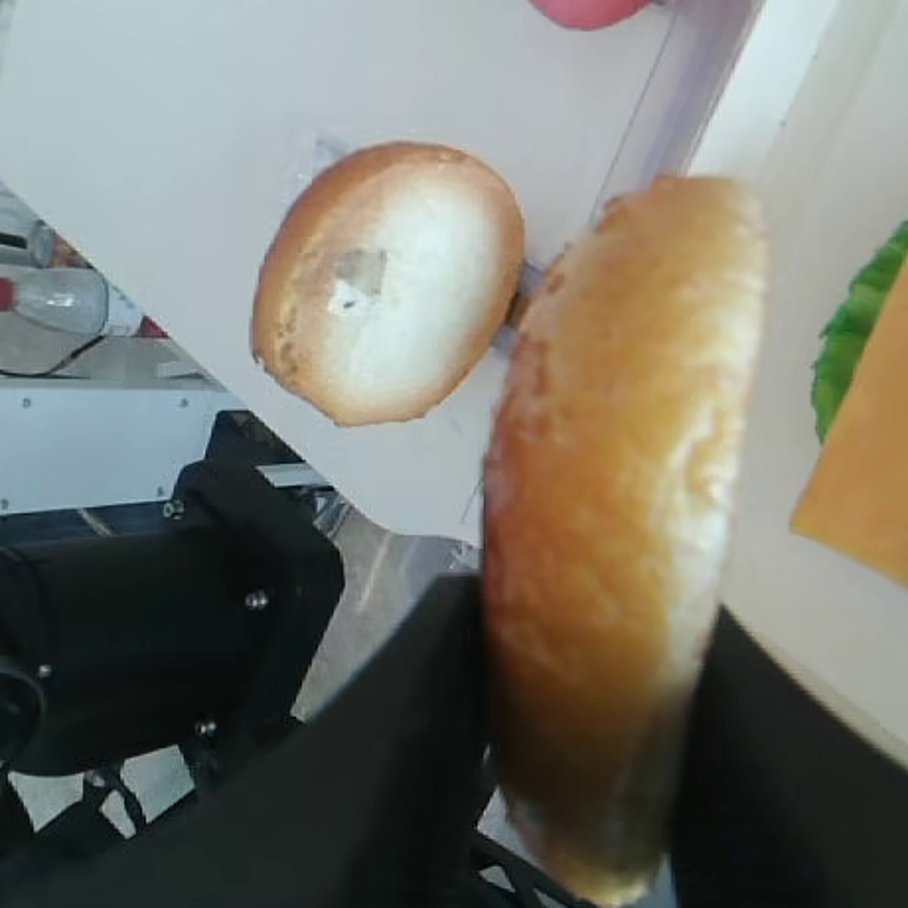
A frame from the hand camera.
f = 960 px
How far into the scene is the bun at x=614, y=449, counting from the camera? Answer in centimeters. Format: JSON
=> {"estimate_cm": 8.9}
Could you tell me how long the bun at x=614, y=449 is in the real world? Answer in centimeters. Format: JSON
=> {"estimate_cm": 7.7}
